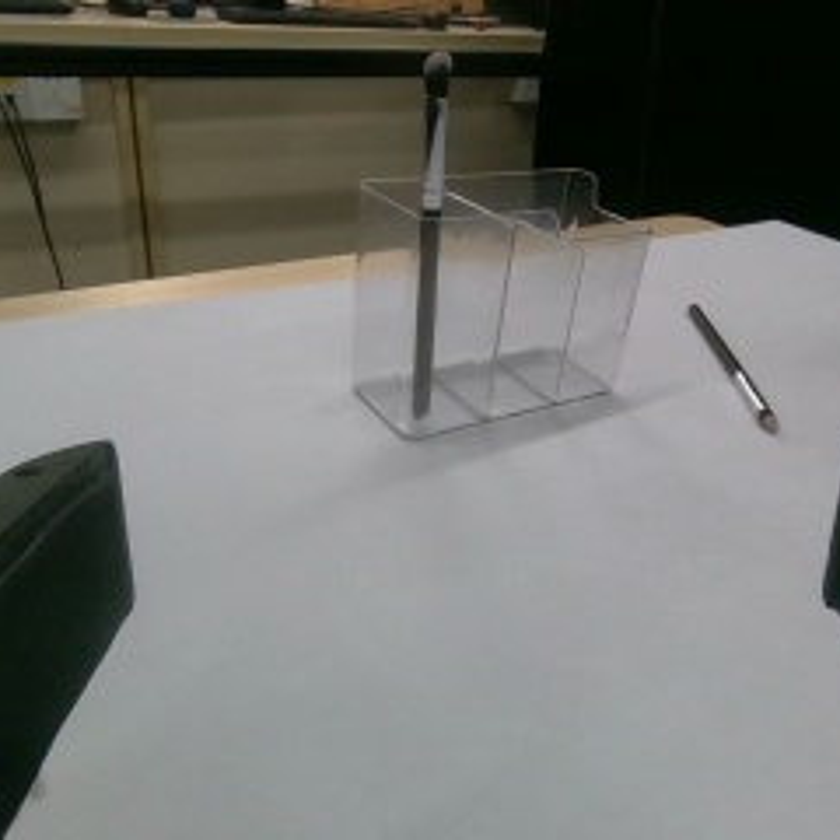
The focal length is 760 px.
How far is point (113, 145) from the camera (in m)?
1.397
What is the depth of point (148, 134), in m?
1.431
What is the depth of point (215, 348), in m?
0.408
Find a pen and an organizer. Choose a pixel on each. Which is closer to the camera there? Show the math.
Pen: at (733, 369), depth ≈ 42.0 cm
Organizer: at (540, 253), depth ≈ 32.1 cm
Comparison: 32.1 < 42.0
Closer to the camera: organizer
